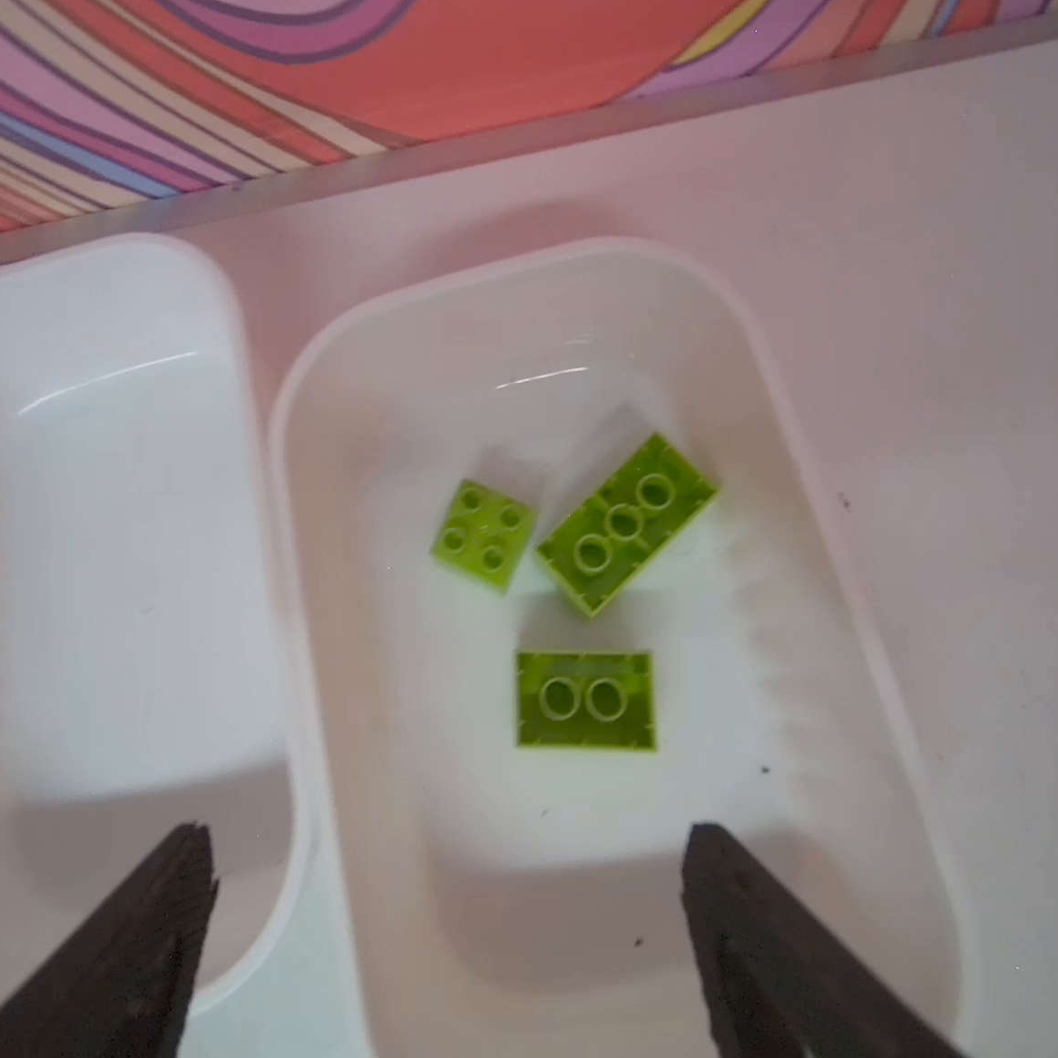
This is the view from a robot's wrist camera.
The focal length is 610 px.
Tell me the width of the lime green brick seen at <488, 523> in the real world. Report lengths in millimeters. 33 mm
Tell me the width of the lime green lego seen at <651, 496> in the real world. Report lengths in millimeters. 30 mm
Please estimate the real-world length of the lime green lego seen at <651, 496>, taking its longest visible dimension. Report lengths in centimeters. 6.5 cm
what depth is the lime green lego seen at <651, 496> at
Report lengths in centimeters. 23.0 cm
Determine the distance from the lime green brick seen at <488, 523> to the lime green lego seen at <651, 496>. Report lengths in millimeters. 62 mm
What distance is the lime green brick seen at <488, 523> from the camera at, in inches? 9.2 in
